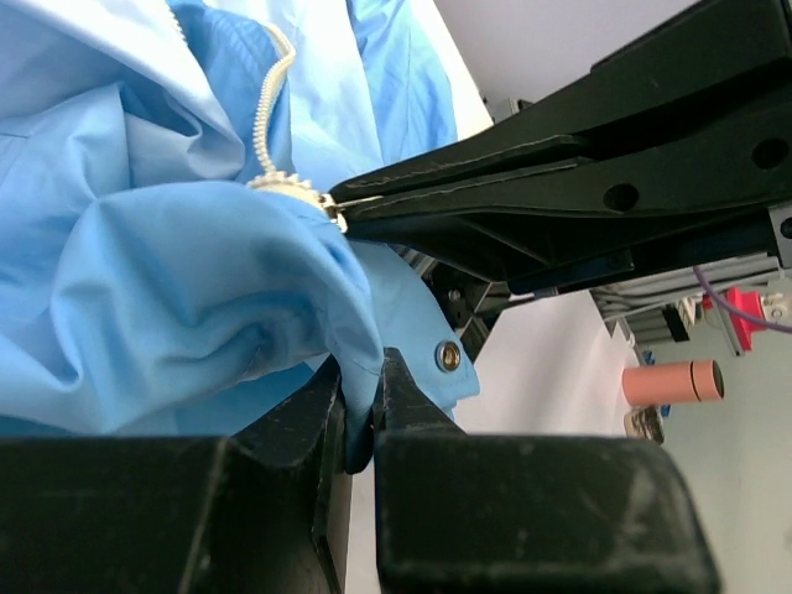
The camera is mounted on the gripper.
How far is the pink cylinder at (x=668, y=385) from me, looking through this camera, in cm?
About 75.9 centimetres
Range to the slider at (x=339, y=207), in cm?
About 14.5 centimetres
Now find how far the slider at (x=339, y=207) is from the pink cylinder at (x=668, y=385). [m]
About 0.783 metres
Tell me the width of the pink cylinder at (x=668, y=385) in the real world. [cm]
About 6.0 centimetres
